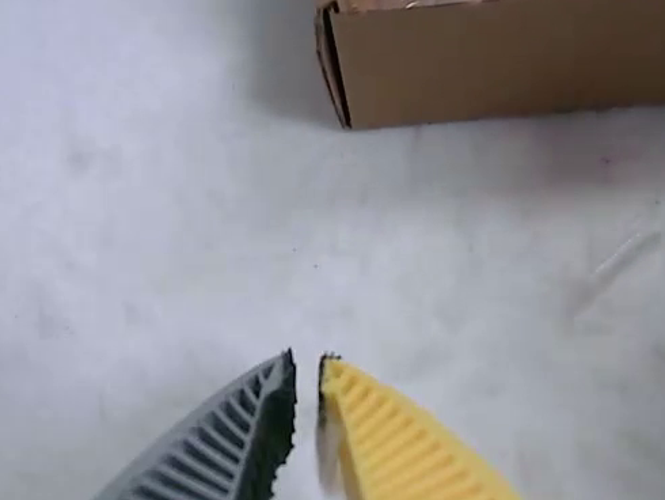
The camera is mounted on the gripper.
Question: Where along the depth axis is the spot at pixel x=557, y=485, counting from the camera in centimetres?
Answer: 14.8

Question: what is distance of the spot at pixel x=266, y=116 to the camera
In centimetres, please.
Answer: 20.7

Question: Tell me how much more distant the spot at pixel x=122, y=110 is than the spot at pixel x=420, y=337. In centimetres, please.
Answer: 4.8

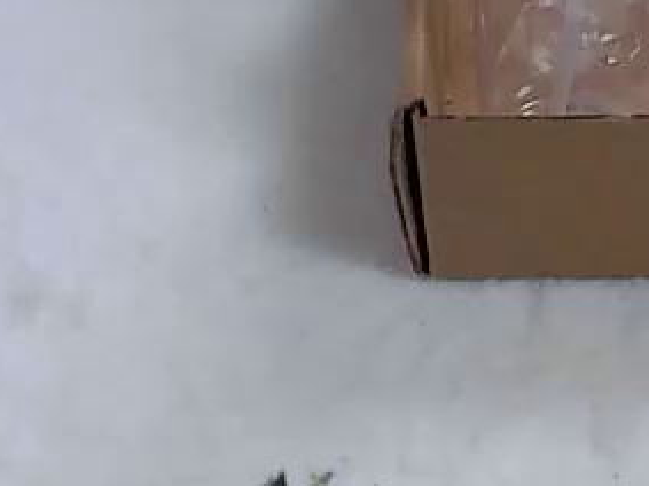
Question: Where along the depth axis is the spot at pixel x=620, y=280, counting from the camera in centimetres?
Answer: 21.4

Question: what is distance of the spot at pixel x=166, y=118 to the camera
In centimetres, please.
Answer: 26.3

Question: Tell me how much more distant the spot at pixel x=202, y=24 is than the spot at pixel x=579, y=257. In centimetres, please.
Answer: 7.7

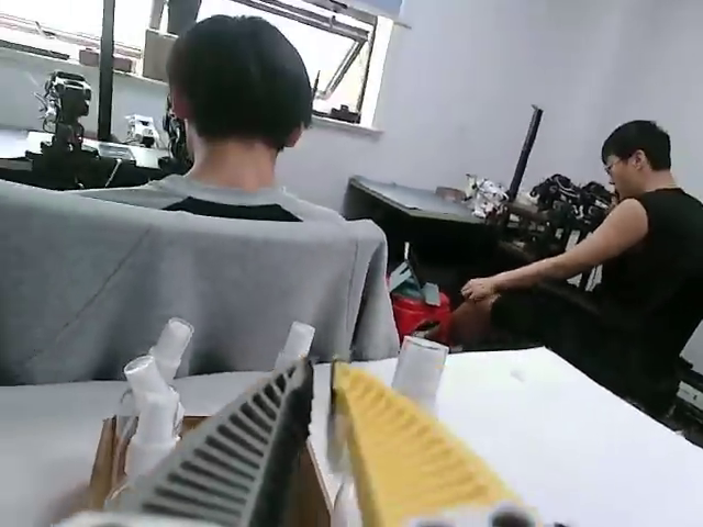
Question: Where along the depth axis is the spot at pixel x=249, y=372, counting from the camera in centimetres?
Answer: 58.3

Question: what is distance of the spot at pixel x=404, y=214 to the camera
In centimetres, please.
Answer: 223.5

Question: Tell me how much more distant the spot at pixel x=23, y=68 is than the spot at pixel x=543, y=481. In centimetres, please.
Answer: 134.5

